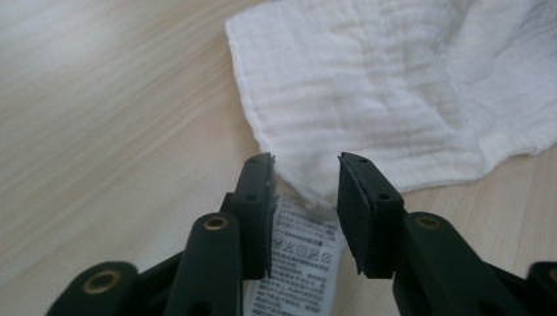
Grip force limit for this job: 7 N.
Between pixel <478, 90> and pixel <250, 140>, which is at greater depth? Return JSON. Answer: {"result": "pixel <478, 90>"}
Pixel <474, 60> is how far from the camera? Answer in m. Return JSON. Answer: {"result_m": 0.170}
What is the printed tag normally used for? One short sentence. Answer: It gives product and care information.
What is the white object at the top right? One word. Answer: Cloth
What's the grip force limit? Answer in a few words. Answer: 7 N
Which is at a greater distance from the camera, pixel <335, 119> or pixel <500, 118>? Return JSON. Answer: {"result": "pixel <500, 118>"}
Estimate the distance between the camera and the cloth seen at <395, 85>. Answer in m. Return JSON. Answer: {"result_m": 0.141}
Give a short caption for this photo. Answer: Black gripper at a white cloth's label
